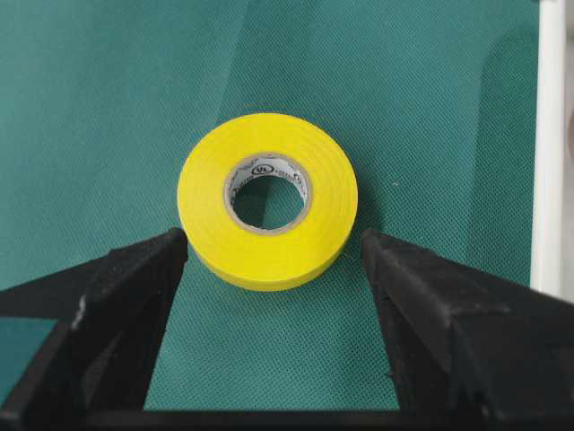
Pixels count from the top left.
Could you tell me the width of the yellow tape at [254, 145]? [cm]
7.3cm.
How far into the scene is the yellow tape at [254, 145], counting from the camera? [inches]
9.7in.
